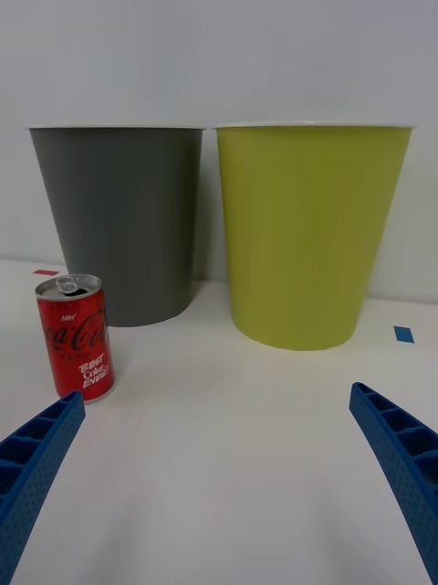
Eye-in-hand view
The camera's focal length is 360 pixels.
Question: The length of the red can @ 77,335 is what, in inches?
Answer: 4.4

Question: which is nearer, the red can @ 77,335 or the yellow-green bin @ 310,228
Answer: red can

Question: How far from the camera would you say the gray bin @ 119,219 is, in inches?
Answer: 15.0

